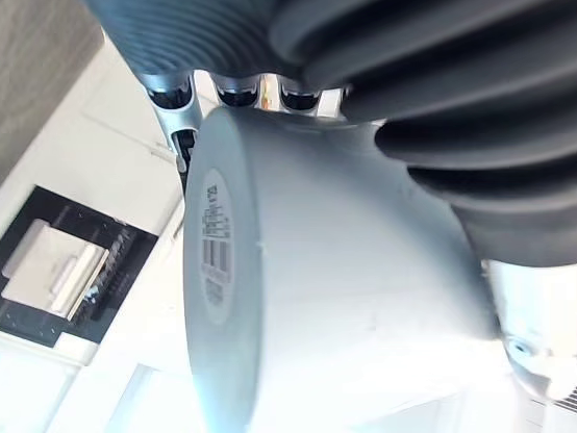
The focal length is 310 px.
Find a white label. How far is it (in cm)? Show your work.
Location: (218, 261)
Opposite edges: (217, 171), (217, 324)
Size in pixels = 324 - 171 = 153 px
Physical size: about 4.2 cm
Distance = focal length * physical size / size in pixels = 310 * 4.2 / 153 = 8.5 cm
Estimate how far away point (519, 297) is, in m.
0.07
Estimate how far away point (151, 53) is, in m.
0.08
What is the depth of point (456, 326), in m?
0.08
